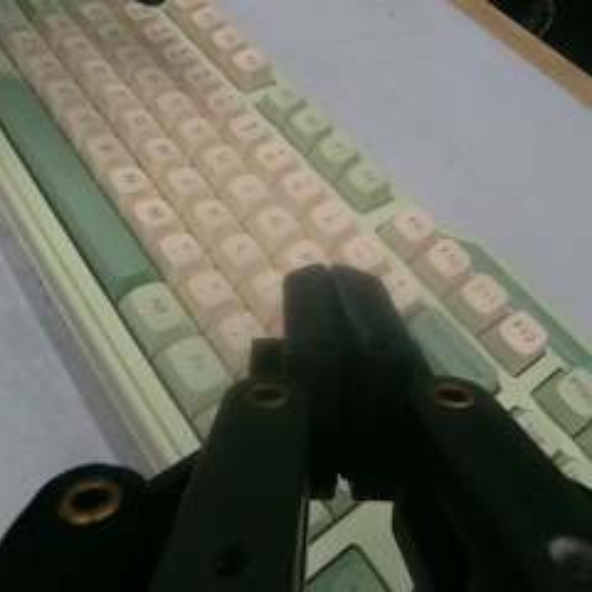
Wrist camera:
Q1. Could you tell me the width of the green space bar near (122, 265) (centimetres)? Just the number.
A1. 1.7

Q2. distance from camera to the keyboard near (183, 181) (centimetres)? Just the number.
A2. 20.4

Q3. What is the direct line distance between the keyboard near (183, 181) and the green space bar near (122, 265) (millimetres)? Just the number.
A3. 45

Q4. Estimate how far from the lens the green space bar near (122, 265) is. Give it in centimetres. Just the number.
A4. 17.8

